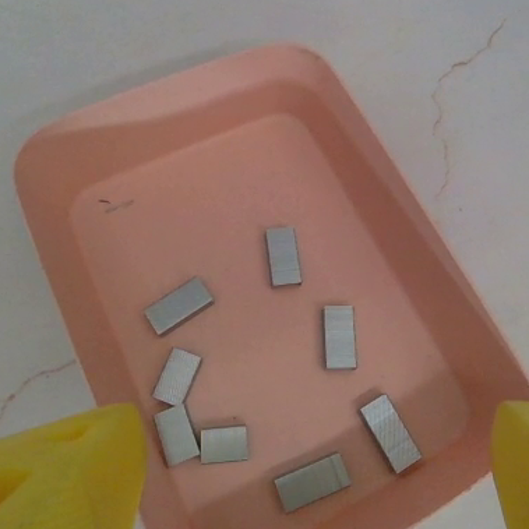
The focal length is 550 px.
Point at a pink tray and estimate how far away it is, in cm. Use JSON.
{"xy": [155, 189], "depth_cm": 24.4}
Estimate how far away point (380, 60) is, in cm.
28.5
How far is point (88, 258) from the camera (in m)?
0.230
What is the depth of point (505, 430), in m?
0.087
